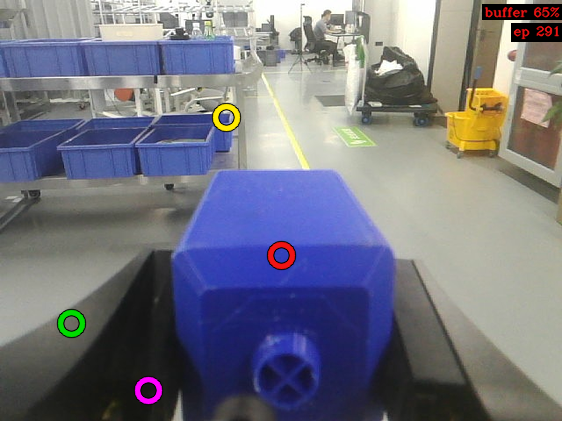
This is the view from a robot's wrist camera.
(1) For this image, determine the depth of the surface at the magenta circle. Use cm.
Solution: 7.8 cm.
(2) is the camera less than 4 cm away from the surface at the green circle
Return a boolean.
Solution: False
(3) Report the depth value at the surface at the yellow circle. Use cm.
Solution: 262.1 cm.
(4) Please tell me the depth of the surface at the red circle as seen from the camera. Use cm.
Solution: 8.1 cm.
